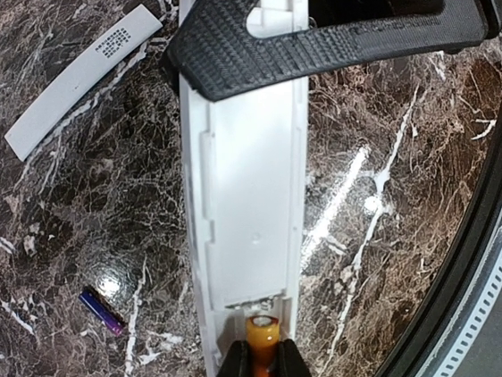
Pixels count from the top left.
| Cam-frame fingertip up/down to face the orange battery at (263, 329) | up |
| forward reach from the gripper tips to the blue-purple battery at (88, 297) | 8.3 centimeters |
| lateral correction for the blue-purple battery at (88, 297) | 12.8 centimeters to the left |
